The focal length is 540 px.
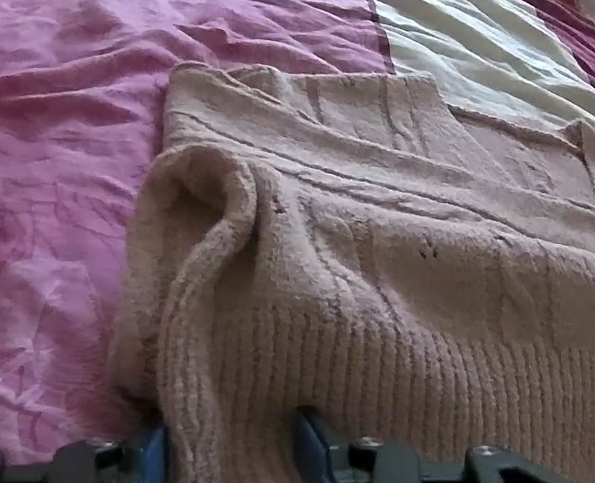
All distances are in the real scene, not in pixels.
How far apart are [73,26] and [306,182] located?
22.3 centimetres

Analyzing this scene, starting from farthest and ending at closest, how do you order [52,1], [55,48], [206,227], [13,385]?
[52,1], [55,48], [206,227], [13,385]

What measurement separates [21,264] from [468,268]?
0.539 ft

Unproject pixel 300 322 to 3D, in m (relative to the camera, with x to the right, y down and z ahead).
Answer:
(0.001, 0.023, 0.150)

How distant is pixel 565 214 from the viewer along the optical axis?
282 millimetres

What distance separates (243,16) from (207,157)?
279 millimetres

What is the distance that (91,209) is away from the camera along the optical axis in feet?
0.693

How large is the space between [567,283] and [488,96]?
0.899 ft

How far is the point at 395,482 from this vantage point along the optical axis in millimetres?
84

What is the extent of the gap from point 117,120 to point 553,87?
1.386 ft

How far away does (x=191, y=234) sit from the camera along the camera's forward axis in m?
0.169

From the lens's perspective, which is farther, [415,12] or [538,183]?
[415,12]

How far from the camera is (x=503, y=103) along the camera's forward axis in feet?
1.379

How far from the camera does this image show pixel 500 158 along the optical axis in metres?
0.338

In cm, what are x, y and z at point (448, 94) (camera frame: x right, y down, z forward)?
(12.2, -11.8, 40.7)

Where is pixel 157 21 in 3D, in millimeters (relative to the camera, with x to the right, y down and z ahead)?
(-98, -164, 362)

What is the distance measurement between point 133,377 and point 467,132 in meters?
0.287

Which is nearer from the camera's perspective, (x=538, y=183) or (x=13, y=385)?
(x=13, y=385)

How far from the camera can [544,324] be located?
184mm

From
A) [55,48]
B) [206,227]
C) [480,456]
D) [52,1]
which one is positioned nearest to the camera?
[480,456]

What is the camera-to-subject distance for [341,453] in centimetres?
10.6

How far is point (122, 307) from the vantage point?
15.3 centimetres

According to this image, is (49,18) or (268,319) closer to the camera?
(268,319)
